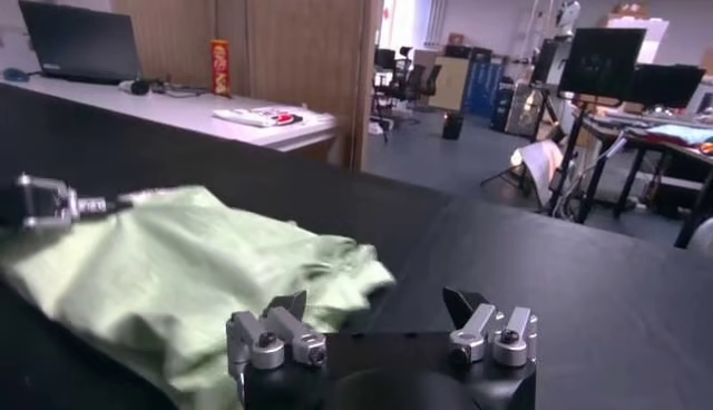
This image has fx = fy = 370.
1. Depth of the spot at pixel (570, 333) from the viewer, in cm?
~34.0 centimetres.
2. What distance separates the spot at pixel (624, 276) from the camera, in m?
~0.447 metres.
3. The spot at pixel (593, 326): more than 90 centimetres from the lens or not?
No.
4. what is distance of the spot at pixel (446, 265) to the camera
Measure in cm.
~43.1 centimetres.
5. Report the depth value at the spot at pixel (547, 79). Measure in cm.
~266.5 centimetres.
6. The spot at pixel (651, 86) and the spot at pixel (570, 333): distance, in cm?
~387.7 centimetres.
